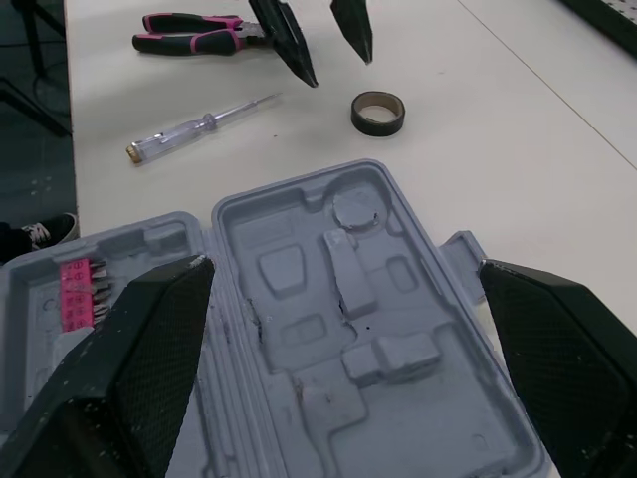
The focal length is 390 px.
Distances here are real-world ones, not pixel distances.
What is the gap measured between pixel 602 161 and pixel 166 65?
387 millimetres

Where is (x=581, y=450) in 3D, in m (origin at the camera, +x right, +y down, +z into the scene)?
(0.045, 0.036, 0.066)

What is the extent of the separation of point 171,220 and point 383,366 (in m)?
0.15

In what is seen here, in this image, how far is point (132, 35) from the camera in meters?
0.40

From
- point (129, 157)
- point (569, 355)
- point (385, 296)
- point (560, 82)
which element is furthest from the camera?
point (560, 82)

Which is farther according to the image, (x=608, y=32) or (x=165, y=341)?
(x=608, y=32)

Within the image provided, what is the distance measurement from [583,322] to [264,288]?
187 millimetres

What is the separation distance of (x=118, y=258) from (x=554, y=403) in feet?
0.80

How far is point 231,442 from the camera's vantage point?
0.593 ft

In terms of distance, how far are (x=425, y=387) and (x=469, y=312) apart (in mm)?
46

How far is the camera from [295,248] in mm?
249

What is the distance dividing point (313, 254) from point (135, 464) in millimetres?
189

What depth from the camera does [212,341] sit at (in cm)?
20.1

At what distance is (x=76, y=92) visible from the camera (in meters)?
0.35

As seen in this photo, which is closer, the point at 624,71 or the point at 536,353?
the point at 536,353

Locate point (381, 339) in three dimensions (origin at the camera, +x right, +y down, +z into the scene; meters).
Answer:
(0.034, 0.050, 0.204)

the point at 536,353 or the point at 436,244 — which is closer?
the point at 536,353

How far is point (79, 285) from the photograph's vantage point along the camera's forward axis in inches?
8.84

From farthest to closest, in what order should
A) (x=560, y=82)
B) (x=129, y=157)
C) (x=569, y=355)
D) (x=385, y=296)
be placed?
(x=560, y=82) → (x=129, y=157) → (x=385, y=296) → (x=569, y=355)

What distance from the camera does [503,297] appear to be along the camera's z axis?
0.295ft

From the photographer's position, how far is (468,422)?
0.641 feet

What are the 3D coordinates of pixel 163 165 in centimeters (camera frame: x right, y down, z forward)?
(-11.9, -6.0, 30.1)

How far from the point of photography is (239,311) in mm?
211
